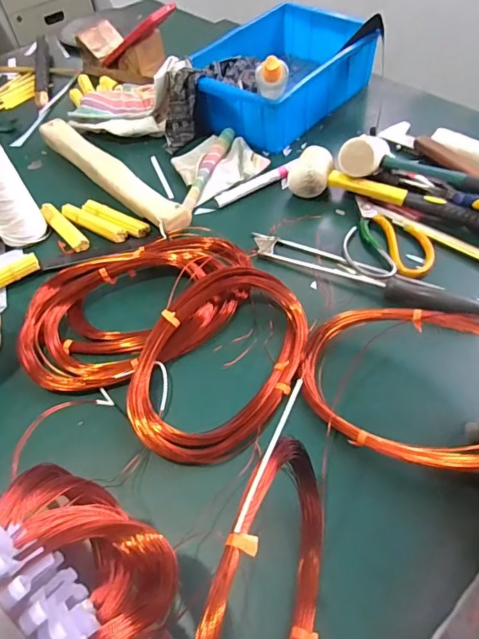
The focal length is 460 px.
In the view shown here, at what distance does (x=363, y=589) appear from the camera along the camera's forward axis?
33.2cm

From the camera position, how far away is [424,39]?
1.345 metres

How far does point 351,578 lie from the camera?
0.336 meters

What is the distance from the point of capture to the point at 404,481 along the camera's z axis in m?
0.371

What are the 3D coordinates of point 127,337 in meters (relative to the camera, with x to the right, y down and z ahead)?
(-0.124, 0.019, 0.503)

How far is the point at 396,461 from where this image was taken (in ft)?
1.245

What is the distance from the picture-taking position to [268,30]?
806 mm

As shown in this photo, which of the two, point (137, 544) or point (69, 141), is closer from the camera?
point (137, 544)

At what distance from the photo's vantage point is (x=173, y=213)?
562 millimetres

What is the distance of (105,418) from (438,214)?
1.443 ft

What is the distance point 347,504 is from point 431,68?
146.5cm

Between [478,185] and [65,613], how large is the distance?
1.859 ft

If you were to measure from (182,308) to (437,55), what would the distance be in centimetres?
133.5

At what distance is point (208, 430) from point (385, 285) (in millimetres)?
243

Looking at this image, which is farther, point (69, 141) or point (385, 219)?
point (69, 141)

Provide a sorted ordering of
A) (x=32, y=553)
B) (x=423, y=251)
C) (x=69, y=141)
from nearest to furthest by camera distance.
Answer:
(x=32, y=553), (x=423, y=251), (x=69, y=141)

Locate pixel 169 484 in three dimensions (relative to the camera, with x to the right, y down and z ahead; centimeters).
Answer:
(-6.0, 14.3, 39.4)

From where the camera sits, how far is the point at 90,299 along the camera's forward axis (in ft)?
1.703

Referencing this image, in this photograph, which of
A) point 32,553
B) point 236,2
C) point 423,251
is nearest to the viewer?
point 32,553

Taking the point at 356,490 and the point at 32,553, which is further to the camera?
the point at 356,490

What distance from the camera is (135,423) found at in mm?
402

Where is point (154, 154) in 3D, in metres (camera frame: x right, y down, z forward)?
(-0.131, -0.252, 0.698)

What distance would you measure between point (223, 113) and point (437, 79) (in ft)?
3.490
